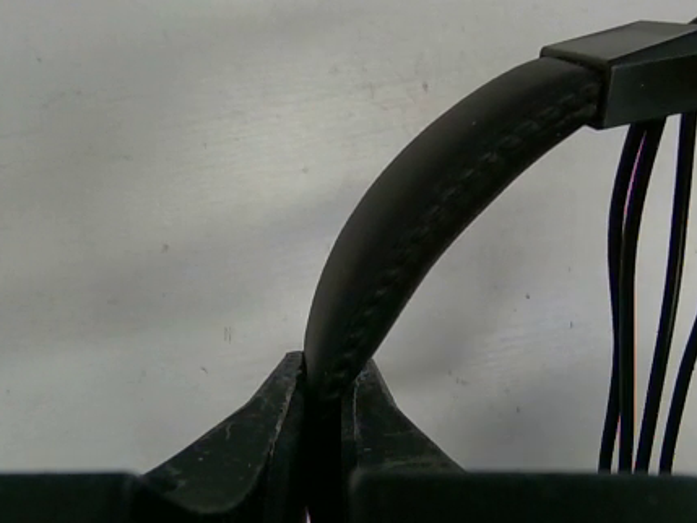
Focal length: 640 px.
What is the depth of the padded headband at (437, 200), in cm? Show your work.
Real size ≈ 6.6 cm
Opposite edges: (304, 348), (565, 60)
Apparent size = √((565 − 304)² + (348 − 60)²) = 389 px
Distance = focal length × real size / apparent size = 640 × 6.6 / 389 = 10.9 cm
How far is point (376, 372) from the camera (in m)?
0.129
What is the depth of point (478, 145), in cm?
10.0
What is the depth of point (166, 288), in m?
0.272
